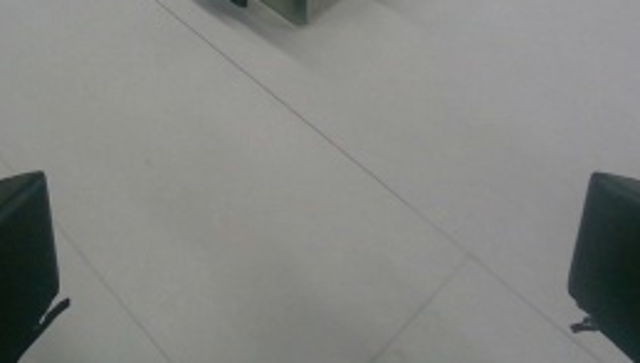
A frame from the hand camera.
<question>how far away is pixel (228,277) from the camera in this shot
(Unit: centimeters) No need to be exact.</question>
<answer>It's about 18 centimeters away.</answer>
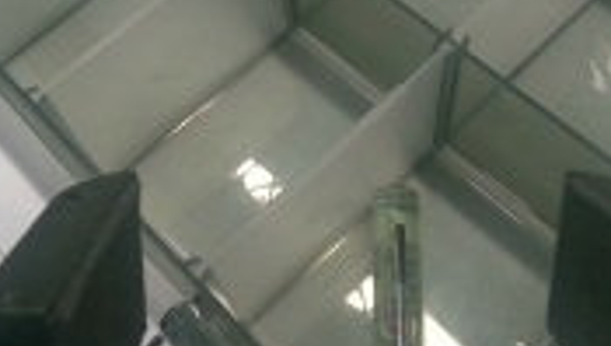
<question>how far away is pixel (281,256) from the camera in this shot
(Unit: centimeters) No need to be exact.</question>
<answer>It's about 15 centimeters away.</answer>
